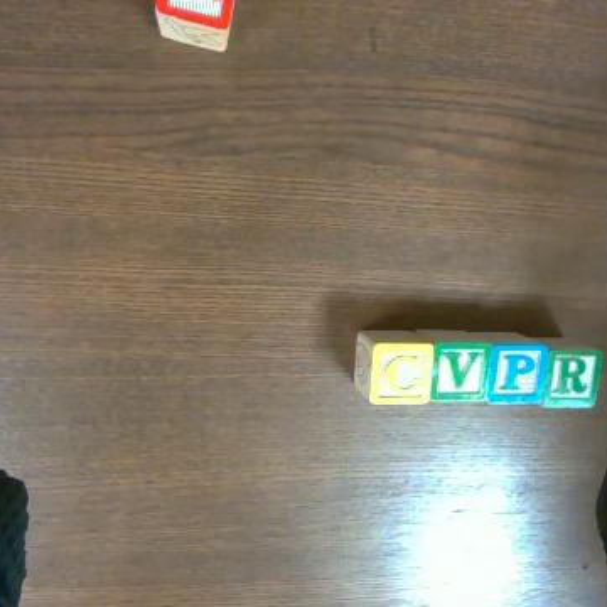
> How far laterally do the gripper fingers have to travel to be aligned with the block at (206,26), in cm? Roughly is fine.
left 4
> In the end effector's frame, what's the up/down move from the current aim to the block at (206,26), in cm? Roughly is fine.
up 8
> depth from camera for the block at (206,26)
(Unit: cm) Roughly is fine.
23
